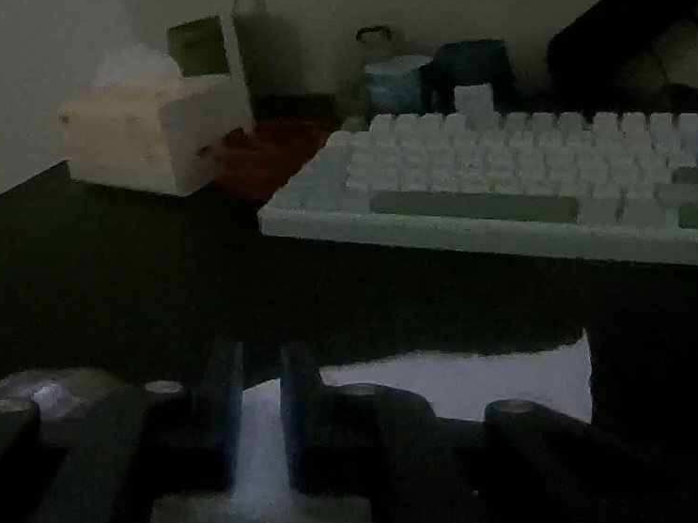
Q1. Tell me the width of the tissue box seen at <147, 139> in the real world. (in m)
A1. ~0.081 meters

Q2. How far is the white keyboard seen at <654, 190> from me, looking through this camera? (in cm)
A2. ~32.2 centimeters

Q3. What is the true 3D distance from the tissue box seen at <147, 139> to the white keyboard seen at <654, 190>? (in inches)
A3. ~13.8 inches

